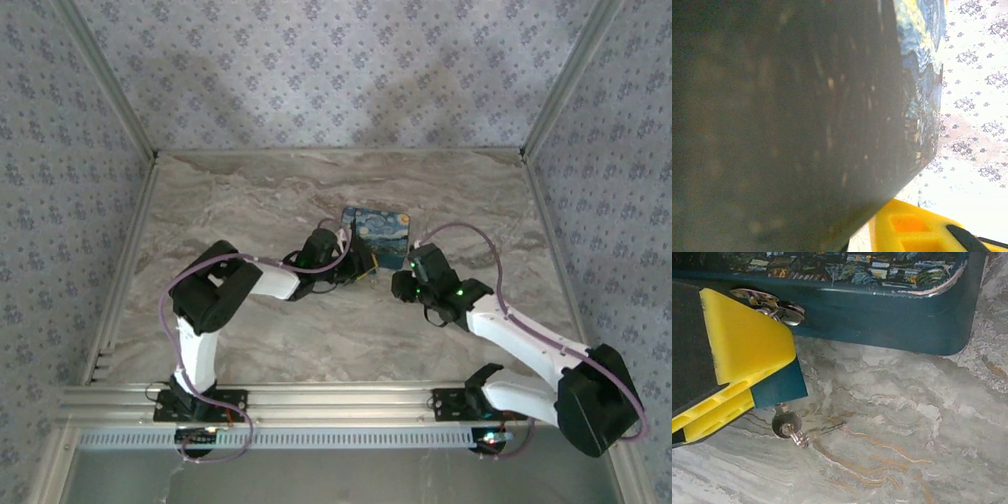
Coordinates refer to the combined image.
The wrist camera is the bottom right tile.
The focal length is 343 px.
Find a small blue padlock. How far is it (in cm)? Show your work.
Location: (781, 382)
Opposite edges: (752, 392), (803, 377)
Span in the image = √((803 − 752)² + (392 − 377)²) = 53 px
Actual span ≈ 2.2 cm
Distance from the camera = focal length × actual span ÷ span in the image = 343 × 2.2 ÷ 53 = 14.2 cm
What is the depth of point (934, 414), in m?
0.178
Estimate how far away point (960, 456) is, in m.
0.170
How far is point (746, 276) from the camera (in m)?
0.133
